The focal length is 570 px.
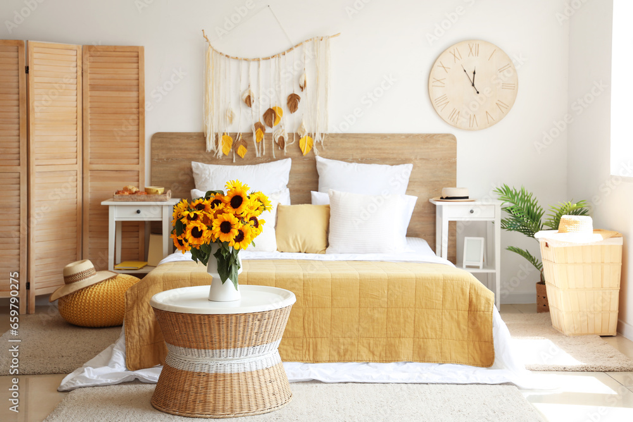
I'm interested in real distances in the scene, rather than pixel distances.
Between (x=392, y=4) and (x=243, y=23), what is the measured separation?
112cm

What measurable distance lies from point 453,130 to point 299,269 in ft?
6.54

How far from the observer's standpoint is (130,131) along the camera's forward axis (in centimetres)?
416

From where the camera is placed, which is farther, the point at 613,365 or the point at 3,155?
the point at 3,155

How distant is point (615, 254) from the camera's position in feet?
11.1

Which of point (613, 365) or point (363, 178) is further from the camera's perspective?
point (363, 178)

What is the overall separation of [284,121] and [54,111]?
1599mm

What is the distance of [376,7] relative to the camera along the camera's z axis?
4230 millimetres

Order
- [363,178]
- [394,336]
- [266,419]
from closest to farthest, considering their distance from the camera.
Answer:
[266,419], [394,336], [363,178]

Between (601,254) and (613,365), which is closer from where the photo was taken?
(613,365)

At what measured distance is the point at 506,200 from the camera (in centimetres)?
405

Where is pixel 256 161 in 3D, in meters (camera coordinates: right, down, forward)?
(-0.45, -0.37, 4.25)

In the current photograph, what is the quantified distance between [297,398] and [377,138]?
7.67ft

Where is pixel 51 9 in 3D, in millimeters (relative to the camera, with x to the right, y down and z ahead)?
(-1912, -1457, 4117)

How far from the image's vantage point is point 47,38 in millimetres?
4133

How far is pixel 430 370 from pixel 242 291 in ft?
3.19

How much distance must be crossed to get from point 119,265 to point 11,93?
1.36m

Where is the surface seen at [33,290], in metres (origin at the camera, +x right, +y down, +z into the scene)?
(-1.94, 0.54, 3.93)

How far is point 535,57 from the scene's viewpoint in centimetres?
428

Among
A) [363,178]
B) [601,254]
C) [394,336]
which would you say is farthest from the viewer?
[363,178]

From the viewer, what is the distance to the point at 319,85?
424cm

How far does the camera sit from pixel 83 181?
412 centimetres

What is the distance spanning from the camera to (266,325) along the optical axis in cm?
226
